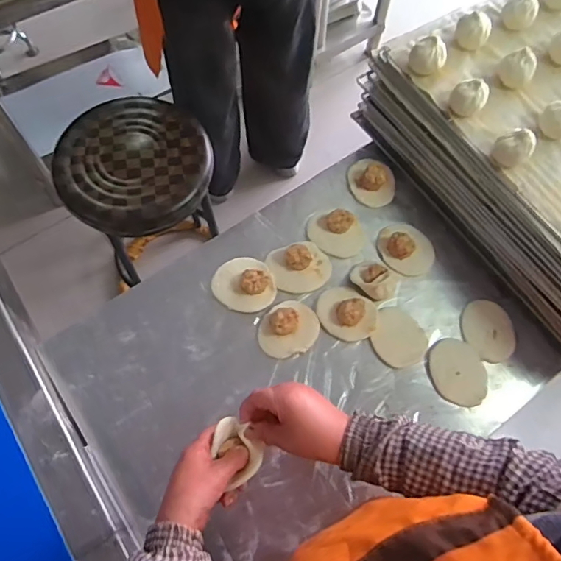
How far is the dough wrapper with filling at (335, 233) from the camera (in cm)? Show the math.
Edges: (306, 234), (364, 234)
Real size ≈ 9.3 cm
Size in the image = 364 − 306 = 58 px
Focal length ≈ 480 px
Depth = focal length × real size / size in the image = 480 × 9.3 / 58 = 77.0 cm
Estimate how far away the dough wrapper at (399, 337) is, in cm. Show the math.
Edges: (397, 306), (397, 368)
Real size ≈ 9.3 cm
Size in the image = 368 − 306 = 62 px
Depth = focal length × real size / size in the image = 480 × 9.3 / 62 = 72.0 cm
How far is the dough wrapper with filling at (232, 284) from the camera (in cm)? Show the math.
Edges: (210, 287), (276, 288)
Real size ≈ 10.0 cm
Size in the image = √((276 − 210)² + (288 − 287)²) = 66 px
Depth = focal length × real size / size in the image = 480 × 10.0 / 66 = 72.7 cm
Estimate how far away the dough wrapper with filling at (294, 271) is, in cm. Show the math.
Edges: (275, 282), (328, 257)
Real size ≈ 9.1 cm
Size in the image = √((328 − 275)² + (282 − 257)²) = 59 px
Depth = focal length × real size / size in the image = 480 × 9.1 / 59 = 74.0 cm
